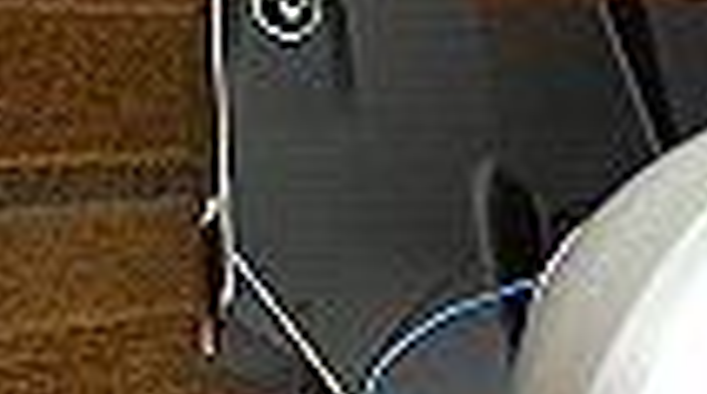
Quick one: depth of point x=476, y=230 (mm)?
465 mm
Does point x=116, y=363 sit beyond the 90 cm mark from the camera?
no
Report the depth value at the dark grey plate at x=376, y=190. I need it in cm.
45.6 cm
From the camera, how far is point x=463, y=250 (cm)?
45.8 cm
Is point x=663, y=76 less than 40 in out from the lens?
yes
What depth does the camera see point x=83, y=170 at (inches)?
27.6 in
